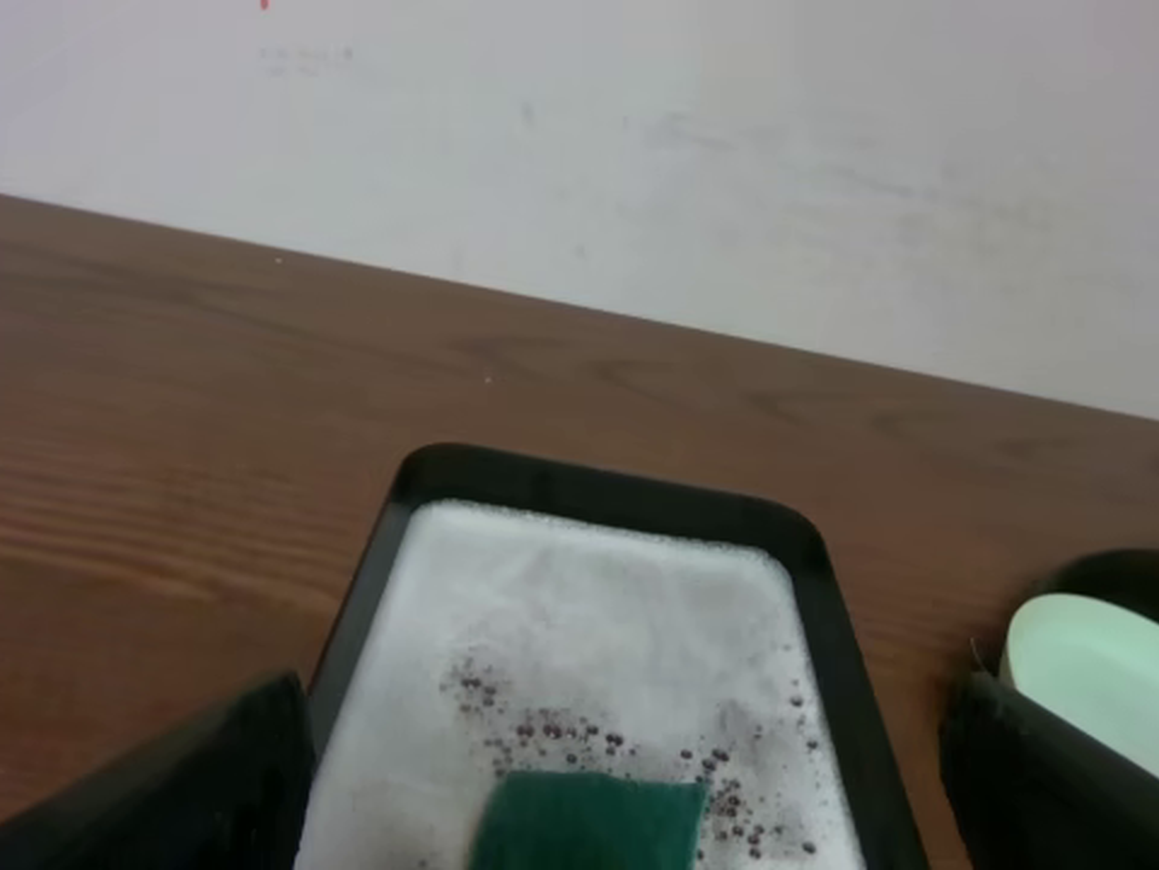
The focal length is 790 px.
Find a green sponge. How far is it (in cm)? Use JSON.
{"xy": [566, 820], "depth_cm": 22.6}
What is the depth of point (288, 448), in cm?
37.8
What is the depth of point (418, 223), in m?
0.55
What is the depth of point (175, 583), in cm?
29.6
